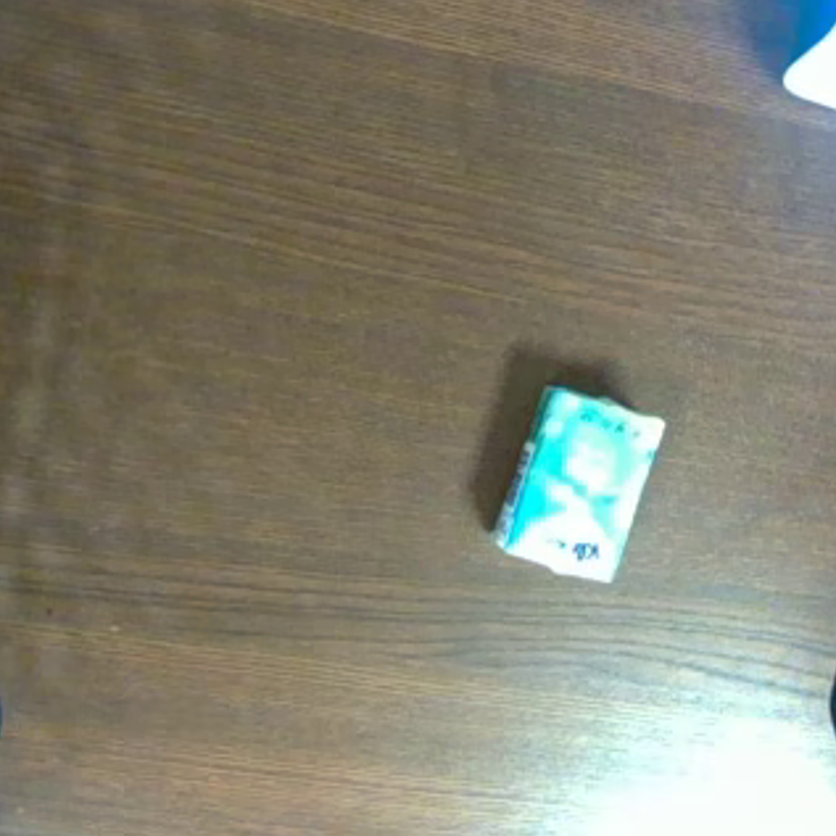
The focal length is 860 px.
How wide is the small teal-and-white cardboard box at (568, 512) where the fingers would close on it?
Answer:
about 5.3 centimeters
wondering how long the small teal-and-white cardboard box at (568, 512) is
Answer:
about 7.7 centimeters
